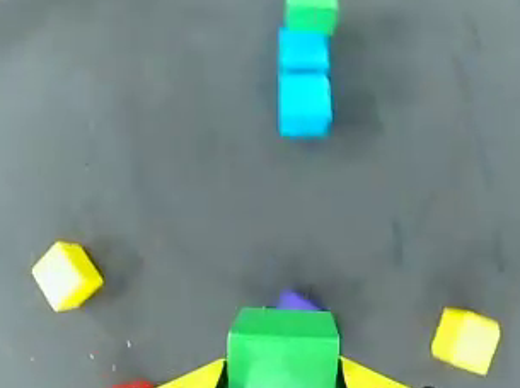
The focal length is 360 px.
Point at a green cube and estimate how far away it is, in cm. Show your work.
Location: (285, 370)
Edges: (225, 365), (336, 371)
Apparent size = √((336 - 225)² + (371 - 365)²) = 111 px
Actual size ≈ 3.1 cm
Depth = focal length · actual size / apparent size = 360 · 3.1 / 111 = 10.1 cm
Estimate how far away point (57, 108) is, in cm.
22.8
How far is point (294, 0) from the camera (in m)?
0.187
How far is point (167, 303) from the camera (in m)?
0.218
